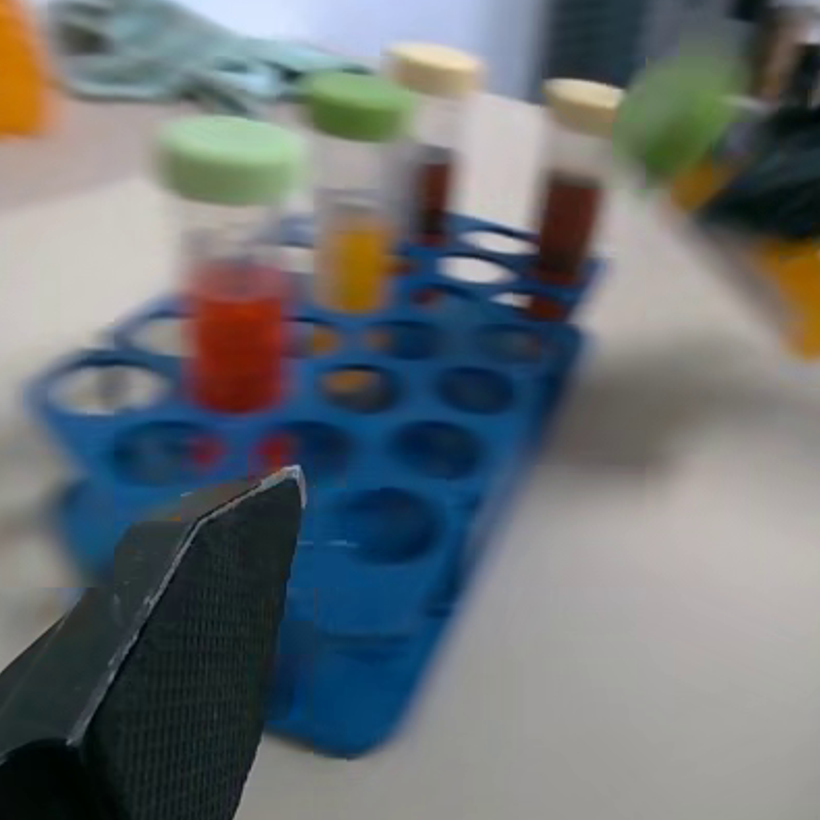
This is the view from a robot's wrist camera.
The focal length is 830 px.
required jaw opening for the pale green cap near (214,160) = 3.5 cm
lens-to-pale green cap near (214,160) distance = 19.2 cm
